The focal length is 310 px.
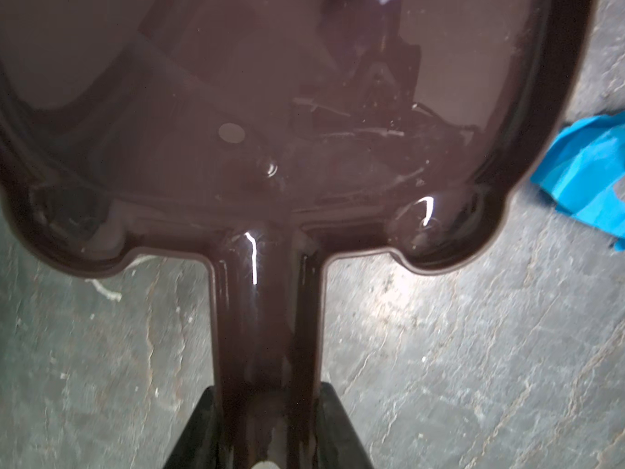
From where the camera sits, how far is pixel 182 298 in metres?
0.185

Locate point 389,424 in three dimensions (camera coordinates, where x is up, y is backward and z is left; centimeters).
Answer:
(-11.5, -21.0, -4.7)

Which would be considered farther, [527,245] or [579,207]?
[527,245]

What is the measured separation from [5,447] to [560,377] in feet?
1.280

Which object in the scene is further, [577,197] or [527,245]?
[527,245]

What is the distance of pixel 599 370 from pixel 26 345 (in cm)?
36.2

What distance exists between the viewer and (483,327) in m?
0.195

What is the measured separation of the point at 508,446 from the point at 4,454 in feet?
1.199

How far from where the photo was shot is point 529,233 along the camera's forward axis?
183mm

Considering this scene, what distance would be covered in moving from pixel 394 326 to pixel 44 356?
9.36 inches

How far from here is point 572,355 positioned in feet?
0.658

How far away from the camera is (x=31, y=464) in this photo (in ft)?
0.703

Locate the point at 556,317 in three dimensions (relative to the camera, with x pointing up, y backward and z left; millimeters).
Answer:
(-44, -195, -134)

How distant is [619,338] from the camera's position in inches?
7.82

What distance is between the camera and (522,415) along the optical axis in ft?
0.688

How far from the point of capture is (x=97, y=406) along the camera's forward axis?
20.3cm

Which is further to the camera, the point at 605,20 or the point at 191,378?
the point at 191,378

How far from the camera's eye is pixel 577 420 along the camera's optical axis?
8.32 inches

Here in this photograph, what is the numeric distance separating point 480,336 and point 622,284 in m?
0.074

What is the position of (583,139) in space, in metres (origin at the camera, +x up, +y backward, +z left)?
(0.041, -0.161, -0.123)

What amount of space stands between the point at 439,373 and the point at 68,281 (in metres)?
0.241
